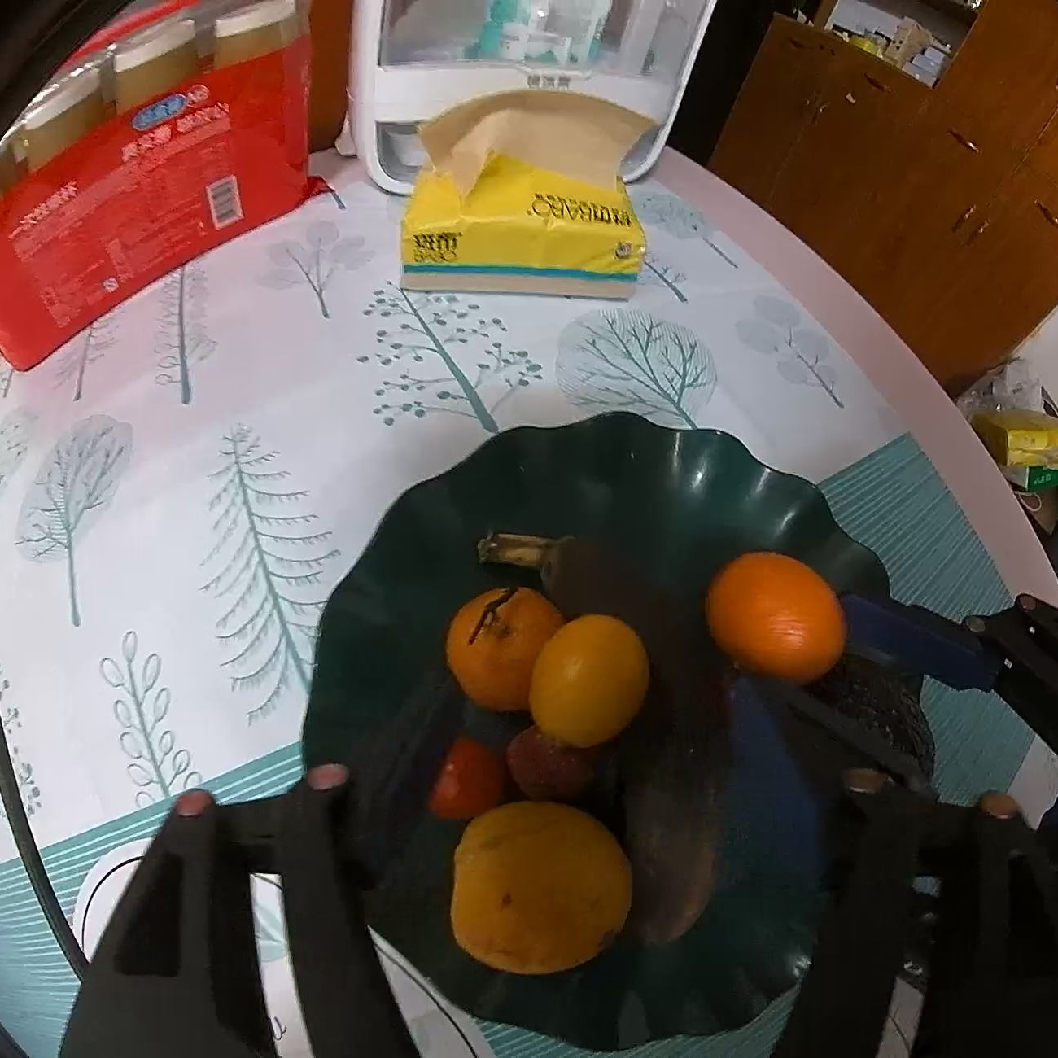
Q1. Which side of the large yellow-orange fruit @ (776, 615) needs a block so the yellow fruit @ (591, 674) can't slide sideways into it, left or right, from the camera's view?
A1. left

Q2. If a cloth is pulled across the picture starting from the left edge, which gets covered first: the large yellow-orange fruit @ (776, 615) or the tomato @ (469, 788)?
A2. the tomato

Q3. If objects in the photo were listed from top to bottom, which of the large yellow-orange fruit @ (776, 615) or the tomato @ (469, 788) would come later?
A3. the tomato

